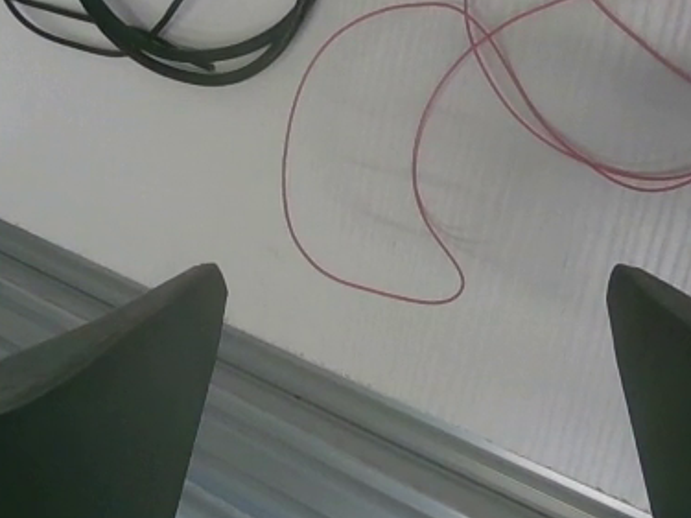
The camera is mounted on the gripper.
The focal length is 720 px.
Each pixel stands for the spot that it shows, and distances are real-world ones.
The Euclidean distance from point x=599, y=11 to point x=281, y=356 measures 0.21m.
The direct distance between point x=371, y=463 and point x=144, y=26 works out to 0.23m.
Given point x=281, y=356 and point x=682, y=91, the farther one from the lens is point x=281, y=356.
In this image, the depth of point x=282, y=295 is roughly 0.34m.
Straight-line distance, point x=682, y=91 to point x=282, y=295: 0.19m.
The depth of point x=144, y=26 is 0.33m.
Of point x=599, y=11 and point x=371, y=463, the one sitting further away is point x=371, y=463.
